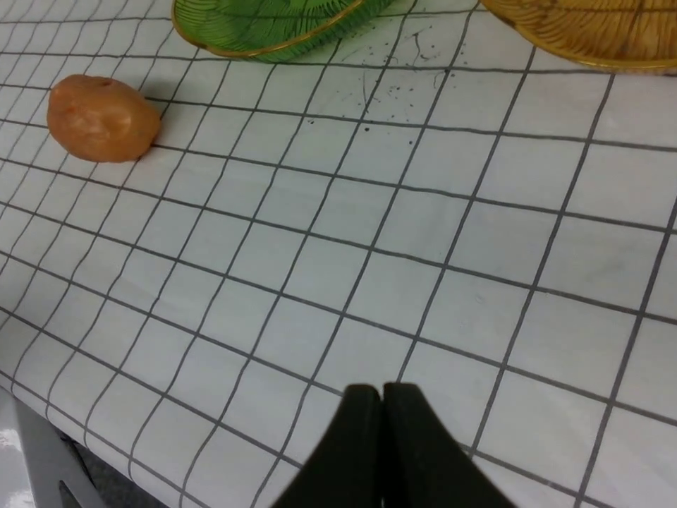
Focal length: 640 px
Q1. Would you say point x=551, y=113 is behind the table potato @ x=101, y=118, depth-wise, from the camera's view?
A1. no

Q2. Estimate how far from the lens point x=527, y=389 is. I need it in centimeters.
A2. 28.1 cm

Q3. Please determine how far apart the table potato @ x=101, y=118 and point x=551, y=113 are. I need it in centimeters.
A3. 31.1 cm

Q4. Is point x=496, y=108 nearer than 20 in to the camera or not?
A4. yes

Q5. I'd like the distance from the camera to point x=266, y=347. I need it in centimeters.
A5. 36.6 cm

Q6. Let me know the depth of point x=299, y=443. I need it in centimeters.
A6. 32.8 cm

